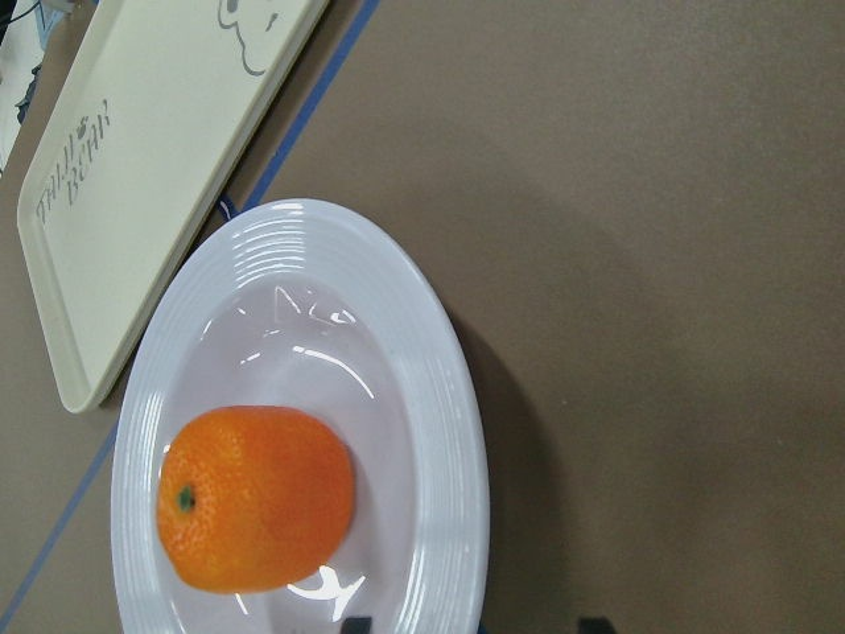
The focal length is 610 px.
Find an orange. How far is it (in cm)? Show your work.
Pixel: (256, 489)
Edges: (157, 499), (353, 499)
Size in pixels = 353 - 157 = 196 px
Physical size ~ 6.8 cm
Depth = focal length * physical size / size in pixels = 610 * 6.8 / 196 = 21.2 cm
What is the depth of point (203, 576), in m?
0.200
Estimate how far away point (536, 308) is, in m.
0.203
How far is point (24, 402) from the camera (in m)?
0.489
